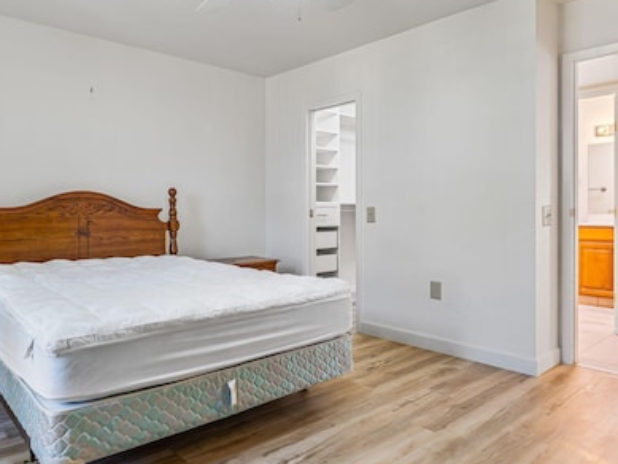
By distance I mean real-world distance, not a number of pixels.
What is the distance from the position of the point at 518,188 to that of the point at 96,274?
285 centimetres

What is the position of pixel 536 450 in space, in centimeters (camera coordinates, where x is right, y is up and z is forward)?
(101, -98, 222)

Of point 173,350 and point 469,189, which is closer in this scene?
point 173,350

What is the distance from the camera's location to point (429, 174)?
3.68 m

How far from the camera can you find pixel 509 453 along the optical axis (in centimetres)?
218

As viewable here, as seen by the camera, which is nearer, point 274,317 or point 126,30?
point 274,317

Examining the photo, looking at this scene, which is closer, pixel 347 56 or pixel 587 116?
pixel 347 56

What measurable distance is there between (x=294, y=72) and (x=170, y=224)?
202 centimetres

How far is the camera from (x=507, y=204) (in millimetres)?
3249

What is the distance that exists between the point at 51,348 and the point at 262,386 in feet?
3.30

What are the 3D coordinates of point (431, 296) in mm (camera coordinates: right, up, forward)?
(929, -490, 3705)

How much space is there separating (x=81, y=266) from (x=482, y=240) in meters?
2.85

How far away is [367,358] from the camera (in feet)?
11.5

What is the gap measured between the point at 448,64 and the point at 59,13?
2893 millimetres

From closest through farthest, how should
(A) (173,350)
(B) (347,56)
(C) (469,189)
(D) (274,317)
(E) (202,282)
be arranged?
(A) (173,350)
(D) (274,317)
(E) (202,282)
(C) (469,189)
(B) (347,56)

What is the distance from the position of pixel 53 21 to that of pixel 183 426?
10.4ft

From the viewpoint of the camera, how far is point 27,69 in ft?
11.2

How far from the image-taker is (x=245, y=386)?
2.18 meters

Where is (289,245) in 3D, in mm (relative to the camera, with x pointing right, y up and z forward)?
(-216, -135, 4911)

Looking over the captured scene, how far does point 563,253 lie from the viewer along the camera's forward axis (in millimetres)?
3387

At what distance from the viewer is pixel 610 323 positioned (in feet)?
15.2

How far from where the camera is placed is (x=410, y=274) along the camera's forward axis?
3.84 meters

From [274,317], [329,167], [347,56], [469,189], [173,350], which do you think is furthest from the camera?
[329,167]
